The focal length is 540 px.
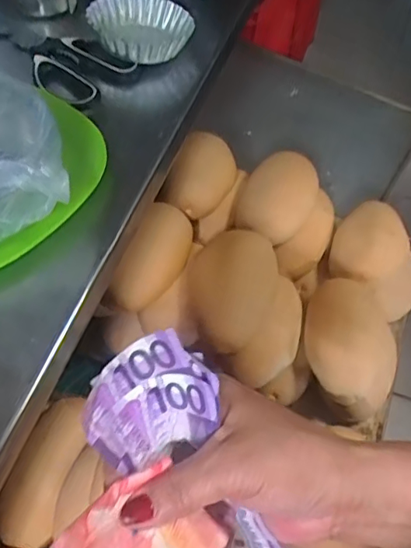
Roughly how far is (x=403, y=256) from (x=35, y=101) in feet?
1.642

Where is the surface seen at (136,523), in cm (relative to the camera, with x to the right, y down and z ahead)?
(-3.1, 11.3, 24.7)

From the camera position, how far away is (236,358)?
0.604 m

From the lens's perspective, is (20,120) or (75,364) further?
(75,364)

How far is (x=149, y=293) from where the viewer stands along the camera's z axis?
1.937ft

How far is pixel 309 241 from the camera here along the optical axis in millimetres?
666

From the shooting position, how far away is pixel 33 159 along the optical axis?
0.370m

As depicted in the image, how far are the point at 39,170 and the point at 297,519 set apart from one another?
0.265m

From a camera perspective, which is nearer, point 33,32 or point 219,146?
point 33,32

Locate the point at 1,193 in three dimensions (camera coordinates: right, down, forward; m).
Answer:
(-0.136, -0.054, 0.364)

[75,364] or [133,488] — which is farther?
[75,364]

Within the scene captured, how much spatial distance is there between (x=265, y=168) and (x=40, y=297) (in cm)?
37.9

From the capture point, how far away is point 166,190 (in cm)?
62.2

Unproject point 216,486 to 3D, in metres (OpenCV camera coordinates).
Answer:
(0.005, 0.094, 0.240)

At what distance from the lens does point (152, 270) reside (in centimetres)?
58.6

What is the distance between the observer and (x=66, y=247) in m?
0.427

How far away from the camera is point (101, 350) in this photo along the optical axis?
69.4 centimetres

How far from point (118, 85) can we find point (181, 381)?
0.375m

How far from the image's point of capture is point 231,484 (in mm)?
240

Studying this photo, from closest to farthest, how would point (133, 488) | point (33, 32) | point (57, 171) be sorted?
point (133, 488) < point (57, 171) < point (33, 32)

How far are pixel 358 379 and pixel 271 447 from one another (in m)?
0.372

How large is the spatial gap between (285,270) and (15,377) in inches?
15.02

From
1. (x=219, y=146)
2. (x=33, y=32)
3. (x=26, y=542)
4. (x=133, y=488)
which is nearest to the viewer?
(x=133, y=488)
